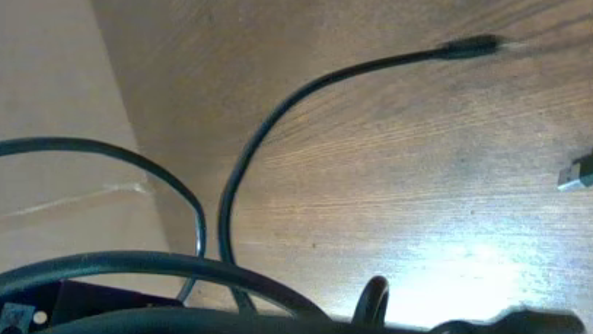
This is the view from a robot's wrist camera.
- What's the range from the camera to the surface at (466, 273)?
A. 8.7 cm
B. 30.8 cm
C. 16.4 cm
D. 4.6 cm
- B
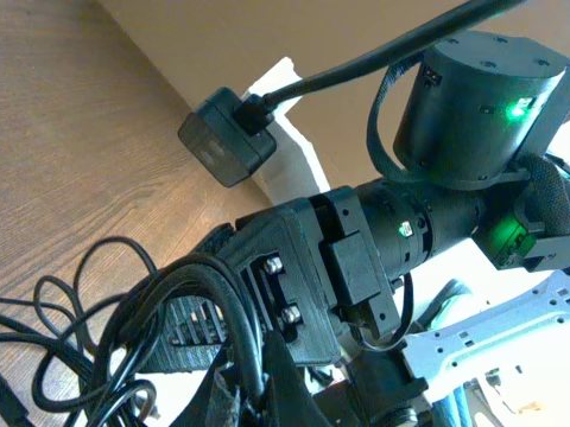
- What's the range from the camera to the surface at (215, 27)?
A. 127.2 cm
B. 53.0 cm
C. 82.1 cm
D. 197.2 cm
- C
